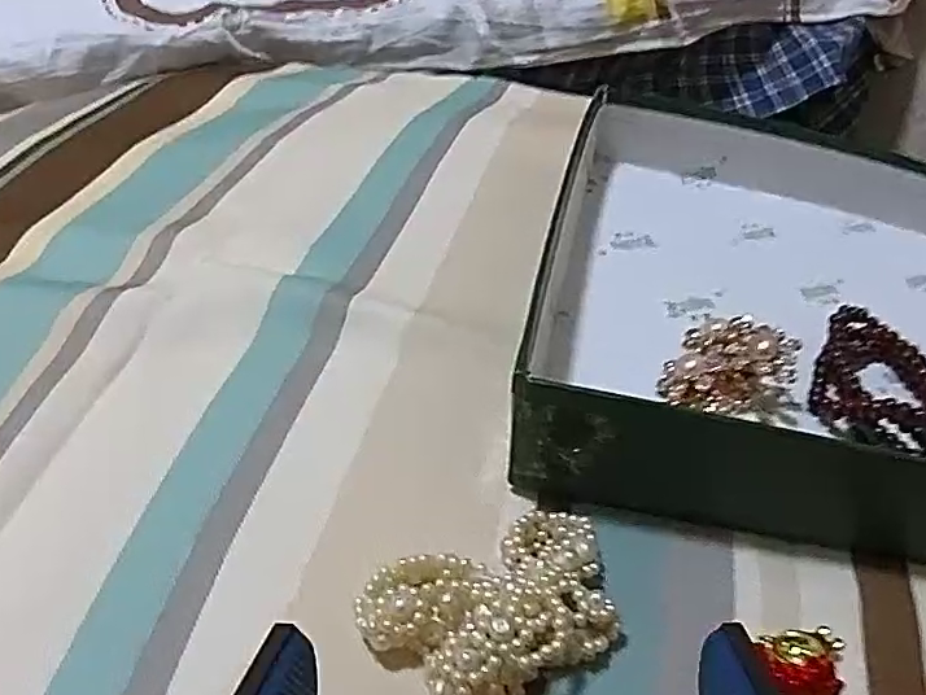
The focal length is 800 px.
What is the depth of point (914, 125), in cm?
93.4
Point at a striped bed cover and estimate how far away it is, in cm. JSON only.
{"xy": [103, 387], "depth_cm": 21.1}
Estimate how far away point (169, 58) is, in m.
0.45
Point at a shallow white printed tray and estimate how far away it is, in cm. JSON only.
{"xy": [686, 223], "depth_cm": 31.2}
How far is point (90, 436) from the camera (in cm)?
19.7
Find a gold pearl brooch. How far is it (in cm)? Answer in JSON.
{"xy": [484, 633], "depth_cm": 15.4}
